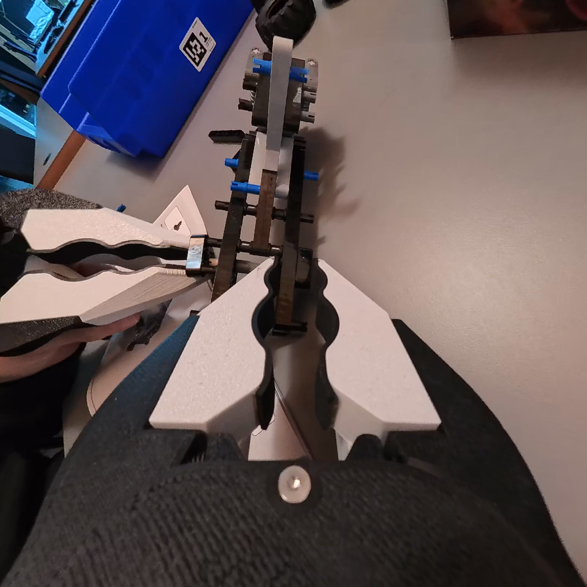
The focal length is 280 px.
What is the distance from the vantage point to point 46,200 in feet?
0.513

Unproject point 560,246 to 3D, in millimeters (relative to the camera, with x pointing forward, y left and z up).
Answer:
(110, -104, 19)

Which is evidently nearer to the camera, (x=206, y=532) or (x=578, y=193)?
(x=206, y=532)

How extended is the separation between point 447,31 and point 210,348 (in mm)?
233

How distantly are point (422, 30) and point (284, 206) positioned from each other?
146 millimetres

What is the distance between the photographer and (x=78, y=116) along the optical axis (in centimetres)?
41.4

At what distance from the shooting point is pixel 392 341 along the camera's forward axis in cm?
8.5

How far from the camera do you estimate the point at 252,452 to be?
6.00 inches

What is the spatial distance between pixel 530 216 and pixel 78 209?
22.1 cm

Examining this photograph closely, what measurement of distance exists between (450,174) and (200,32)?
0.344 metres

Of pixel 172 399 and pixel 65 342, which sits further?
pixel 65 342

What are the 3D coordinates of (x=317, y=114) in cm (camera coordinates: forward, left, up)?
(21.5, -1.9, 13.8)

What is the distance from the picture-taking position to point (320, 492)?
50mm

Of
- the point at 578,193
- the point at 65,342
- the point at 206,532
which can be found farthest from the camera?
the point at 65,342

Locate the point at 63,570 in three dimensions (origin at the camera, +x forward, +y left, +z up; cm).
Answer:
(4.1, 3.3, -3.9)

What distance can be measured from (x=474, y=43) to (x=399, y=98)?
0.150 feet

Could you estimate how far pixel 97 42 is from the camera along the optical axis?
257 millimetres

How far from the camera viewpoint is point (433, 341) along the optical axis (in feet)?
0.407

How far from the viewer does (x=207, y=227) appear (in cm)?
24.7

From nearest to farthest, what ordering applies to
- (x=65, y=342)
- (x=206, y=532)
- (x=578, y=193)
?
(x=206, y=532), (x=578, y=193), (x=65, y=342)

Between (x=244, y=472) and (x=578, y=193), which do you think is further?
(x=578, y=193)

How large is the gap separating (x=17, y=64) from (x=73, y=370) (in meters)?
5.675

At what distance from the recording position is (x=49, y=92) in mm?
392
